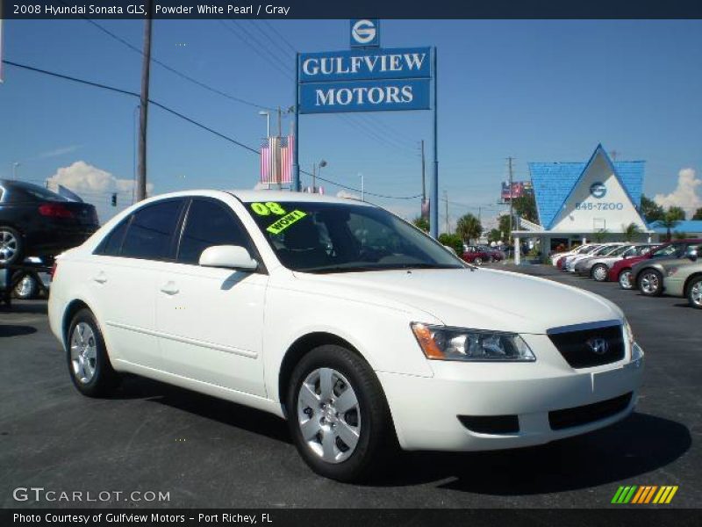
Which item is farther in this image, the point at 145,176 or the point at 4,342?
the point at 145,176

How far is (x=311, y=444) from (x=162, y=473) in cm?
86

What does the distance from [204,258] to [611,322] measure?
2.38m

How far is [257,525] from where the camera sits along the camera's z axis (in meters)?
3.22

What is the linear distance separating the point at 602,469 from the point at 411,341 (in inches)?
58.6

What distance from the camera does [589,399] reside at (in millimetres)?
3527

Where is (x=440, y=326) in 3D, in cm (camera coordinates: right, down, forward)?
(44, 31, 338)

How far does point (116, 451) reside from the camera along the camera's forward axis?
14.0 ft

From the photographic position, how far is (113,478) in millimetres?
3805

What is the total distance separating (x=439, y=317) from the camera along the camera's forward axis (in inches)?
135

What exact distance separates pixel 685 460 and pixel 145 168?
59.1 ft

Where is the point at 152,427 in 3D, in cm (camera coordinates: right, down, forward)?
(-139, 114, 481)

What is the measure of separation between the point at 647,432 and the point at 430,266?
72.8 inches

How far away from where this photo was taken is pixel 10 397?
18.8 ft

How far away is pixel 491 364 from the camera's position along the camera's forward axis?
3328 millimetres

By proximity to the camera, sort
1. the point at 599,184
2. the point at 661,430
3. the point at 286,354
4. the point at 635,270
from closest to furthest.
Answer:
the point at 286,354 → the point at 661,430 → the point at 635,270 → the point at 599,184

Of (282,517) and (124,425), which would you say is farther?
(124,425)

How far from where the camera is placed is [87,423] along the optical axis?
4.91m

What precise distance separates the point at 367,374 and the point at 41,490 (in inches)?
72.2

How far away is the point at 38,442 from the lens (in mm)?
4488

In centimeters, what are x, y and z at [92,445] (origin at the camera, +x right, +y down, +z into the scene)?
(-165, 116, 439)

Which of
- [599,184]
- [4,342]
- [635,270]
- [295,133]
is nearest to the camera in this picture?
[4,342]

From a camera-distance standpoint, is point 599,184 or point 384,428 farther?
point 599,184
